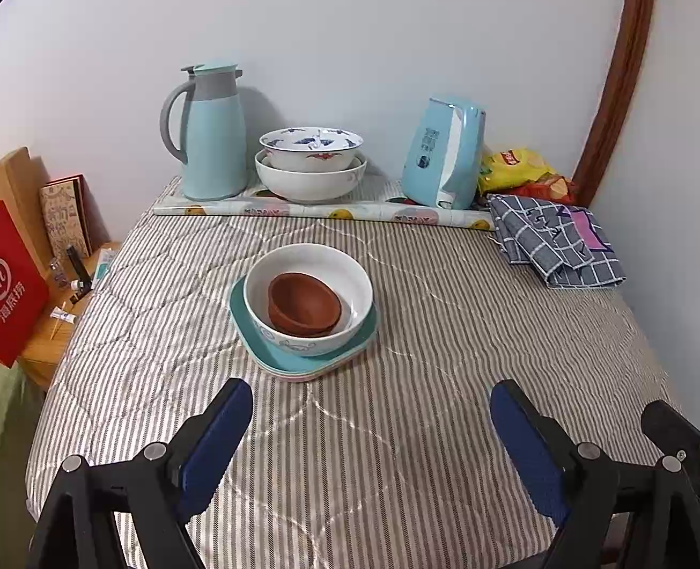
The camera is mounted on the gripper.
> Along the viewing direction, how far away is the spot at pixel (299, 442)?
10.6 in.
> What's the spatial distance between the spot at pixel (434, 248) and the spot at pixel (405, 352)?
8.3 in.
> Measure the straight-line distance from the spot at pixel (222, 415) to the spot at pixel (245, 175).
22.1 in.
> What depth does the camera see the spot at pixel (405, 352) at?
14.0 in.
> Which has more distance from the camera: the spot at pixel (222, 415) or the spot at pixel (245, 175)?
The spot at pixel (245, 175).
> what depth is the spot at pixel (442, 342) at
14.6 in.
